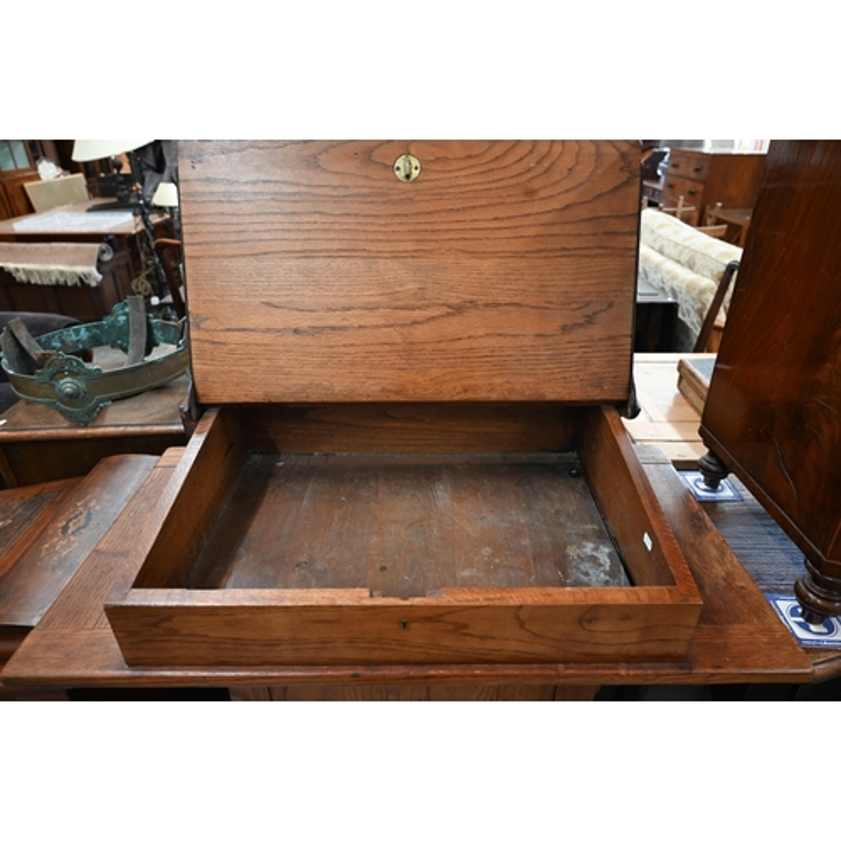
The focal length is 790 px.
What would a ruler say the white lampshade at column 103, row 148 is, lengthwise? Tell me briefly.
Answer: The longest side of the white lampshade at column 103, row 148 is approximately 0.36 metres.
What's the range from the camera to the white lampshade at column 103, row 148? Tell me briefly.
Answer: The distance from the camera to the white lampshade at column 103, row 148 is 3.66 metres.
